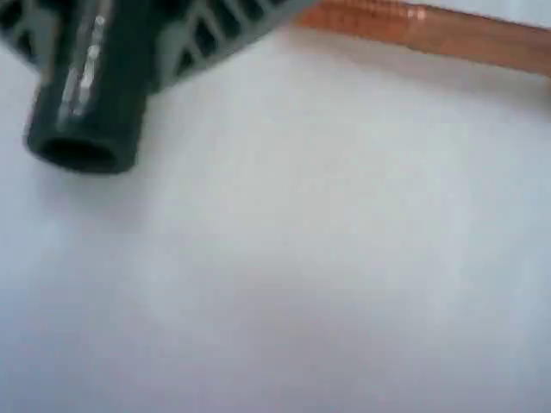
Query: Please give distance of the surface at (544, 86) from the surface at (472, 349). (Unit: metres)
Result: That's roughly 0.125 m.
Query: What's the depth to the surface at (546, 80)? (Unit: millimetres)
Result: Somewhere near 153 mm.
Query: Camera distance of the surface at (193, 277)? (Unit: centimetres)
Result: 19.1 cm from the camera.
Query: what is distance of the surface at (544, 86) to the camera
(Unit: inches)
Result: About 6.0 in from the camera.
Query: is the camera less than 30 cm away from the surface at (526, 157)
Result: Yes.
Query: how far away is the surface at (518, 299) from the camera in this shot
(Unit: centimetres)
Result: Its depth is about 18.6 cm.
